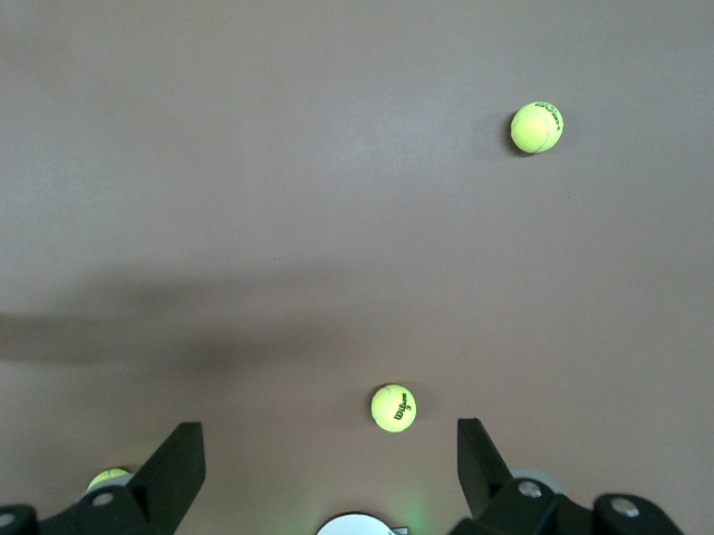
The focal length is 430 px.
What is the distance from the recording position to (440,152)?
62.2 centimetres

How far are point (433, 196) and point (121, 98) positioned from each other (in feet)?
1.519

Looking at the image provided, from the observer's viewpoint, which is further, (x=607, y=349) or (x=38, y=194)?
(x=607, y=349)

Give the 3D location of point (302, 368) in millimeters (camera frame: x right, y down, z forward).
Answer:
(-89, 155, 676)

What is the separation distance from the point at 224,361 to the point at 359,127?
0.409 m

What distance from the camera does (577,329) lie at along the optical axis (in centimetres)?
67.3

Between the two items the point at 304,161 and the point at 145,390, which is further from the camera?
the point at 145,390

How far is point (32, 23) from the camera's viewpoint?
57.9cm

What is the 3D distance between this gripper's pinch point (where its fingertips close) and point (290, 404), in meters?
0.554

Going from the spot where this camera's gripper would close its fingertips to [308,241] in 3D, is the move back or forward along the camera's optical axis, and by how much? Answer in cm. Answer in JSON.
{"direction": "forward", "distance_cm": 47.7}

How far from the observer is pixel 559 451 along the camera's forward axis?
0.711 metres

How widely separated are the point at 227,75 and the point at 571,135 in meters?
0.498

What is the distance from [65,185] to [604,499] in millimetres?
730

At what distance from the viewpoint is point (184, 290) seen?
650mm

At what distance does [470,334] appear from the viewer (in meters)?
0.671

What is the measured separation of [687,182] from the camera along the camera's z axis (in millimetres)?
636

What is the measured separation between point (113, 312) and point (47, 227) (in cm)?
15.4

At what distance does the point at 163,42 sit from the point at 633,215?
721 mm

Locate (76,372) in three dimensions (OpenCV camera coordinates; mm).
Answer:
(-443, 162, 669)

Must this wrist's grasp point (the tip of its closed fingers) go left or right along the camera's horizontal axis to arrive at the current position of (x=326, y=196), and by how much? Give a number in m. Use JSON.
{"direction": "left", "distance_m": 0.038}

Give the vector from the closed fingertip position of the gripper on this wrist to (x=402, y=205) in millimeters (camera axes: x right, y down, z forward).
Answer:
(73, -153, 470)

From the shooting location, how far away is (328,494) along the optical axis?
716 mm

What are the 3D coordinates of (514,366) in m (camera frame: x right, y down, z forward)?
(0.246, 0.154, 0.682)

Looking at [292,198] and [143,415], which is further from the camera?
[143,415]

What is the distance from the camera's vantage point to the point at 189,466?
0.457 feet
